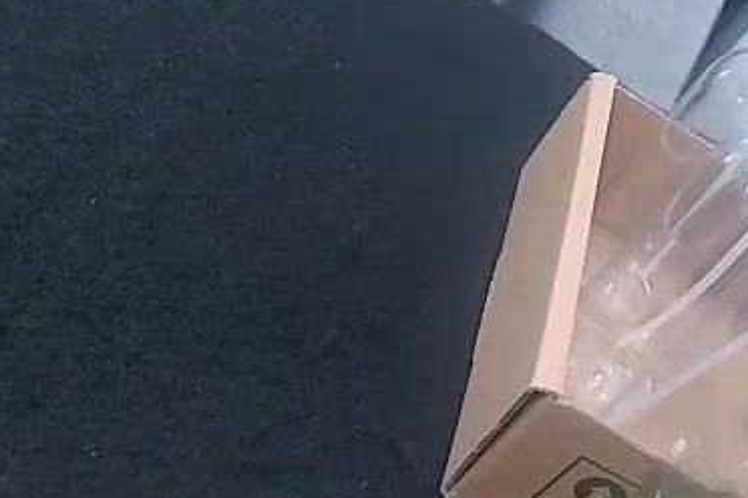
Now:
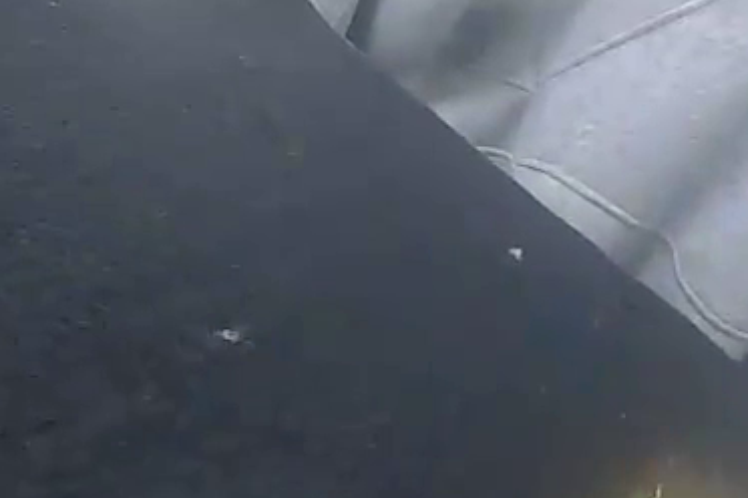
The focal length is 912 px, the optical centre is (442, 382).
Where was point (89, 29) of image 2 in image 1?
out of view
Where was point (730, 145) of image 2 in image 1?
out of view
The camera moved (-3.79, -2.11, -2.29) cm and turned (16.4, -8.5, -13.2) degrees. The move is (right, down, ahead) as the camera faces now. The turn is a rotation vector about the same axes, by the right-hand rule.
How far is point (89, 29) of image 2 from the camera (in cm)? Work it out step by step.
Same point in image 1: out of view, so can't triangulate
Depth ≈ 36.1 cm
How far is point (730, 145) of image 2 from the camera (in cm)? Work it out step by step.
Same point in image 1: out of view, so can't triangulate
Depth ≈ 61.0 cm
